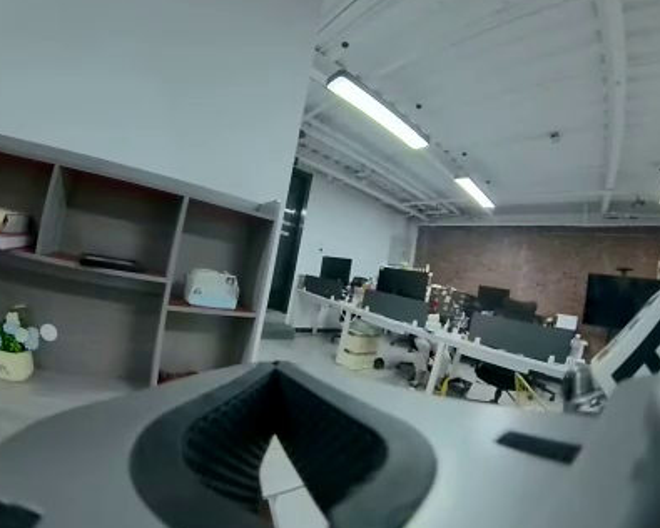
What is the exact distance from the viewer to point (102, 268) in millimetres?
389

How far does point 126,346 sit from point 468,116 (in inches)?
121.47

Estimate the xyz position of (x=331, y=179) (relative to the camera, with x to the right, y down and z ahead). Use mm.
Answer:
(60, -1408, 4082)

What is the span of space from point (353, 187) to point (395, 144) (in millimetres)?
1472

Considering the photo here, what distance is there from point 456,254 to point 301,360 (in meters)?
3.69

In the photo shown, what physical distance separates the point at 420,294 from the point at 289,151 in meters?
2.02

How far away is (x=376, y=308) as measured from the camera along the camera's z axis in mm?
2684

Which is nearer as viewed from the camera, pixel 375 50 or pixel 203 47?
pixel 203 47

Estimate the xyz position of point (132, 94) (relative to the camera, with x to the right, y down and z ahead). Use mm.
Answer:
(-500, -455, 439)

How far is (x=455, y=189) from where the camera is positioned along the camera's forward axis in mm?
4022

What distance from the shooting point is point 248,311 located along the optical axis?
0.65 meters

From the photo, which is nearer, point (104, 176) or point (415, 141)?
point (104, 176)

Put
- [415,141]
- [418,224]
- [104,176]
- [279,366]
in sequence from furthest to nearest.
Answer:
1. [418,224]
2. [415,141]
3. [104,176]
4. [279,366]

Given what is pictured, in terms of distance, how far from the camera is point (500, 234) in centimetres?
433.5

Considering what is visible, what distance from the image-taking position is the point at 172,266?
1.632 feet

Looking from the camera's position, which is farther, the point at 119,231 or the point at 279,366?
the point at 119,231

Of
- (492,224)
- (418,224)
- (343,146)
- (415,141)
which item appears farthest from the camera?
(418,224)

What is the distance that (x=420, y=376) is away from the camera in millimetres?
2807

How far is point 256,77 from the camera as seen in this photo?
2.218ft

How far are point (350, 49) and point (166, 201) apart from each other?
1928 millimetres

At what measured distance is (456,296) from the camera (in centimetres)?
237.7

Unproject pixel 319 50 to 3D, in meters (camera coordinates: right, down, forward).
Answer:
(0.005, -1.691, 1.620)

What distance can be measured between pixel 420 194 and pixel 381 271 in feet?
7.15
